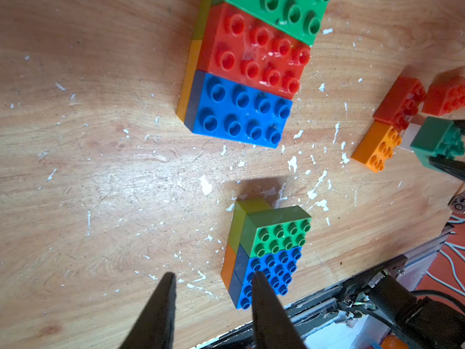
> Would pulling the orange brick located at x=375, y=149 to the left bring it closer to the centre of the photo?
yes
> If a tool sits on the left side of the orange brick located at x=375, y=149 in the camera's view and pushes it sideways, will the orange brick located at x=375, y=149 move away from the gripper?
yes
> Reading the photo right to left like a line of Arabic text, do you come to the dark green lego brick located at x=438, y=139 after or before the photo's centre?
before
